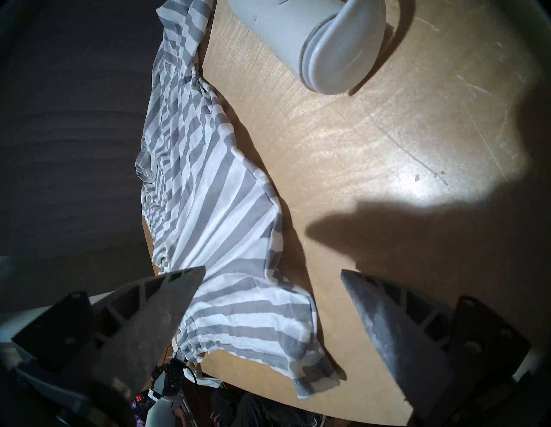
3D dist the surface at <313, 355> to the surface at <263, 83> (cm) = 22.0
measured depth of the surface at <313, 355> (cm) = 14.9
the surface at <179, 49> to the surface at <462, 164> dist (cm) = 35.9
